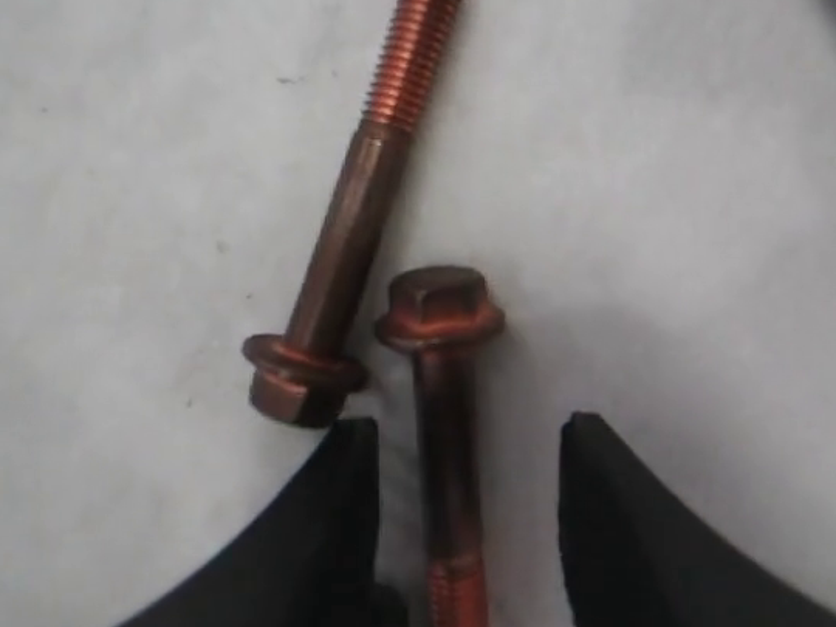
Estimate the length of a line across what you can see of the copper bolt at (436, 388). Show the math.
Physical span ≈ 4.9 cm
Opposite edges: (427, 580), (442, 266)
Span in the image = sqrt((442 - 427)^2 + (580 - 266)^2) = 314 px
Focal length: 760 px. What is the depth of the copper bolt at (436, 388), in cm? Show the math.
Depth = focal length * physical span / span in the image = 760 * 4.9 / 314 = 11.9 cm
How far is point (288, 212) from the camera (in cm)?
12.5
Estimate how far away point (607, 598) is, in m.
0.08
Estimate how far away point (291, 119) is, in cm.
12.3
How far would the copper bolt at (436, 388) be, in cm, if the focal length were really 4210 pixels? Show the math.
Depth = focal length * physical span / span in the image = 4210 * 4.9 / 314 = 65.7 cm
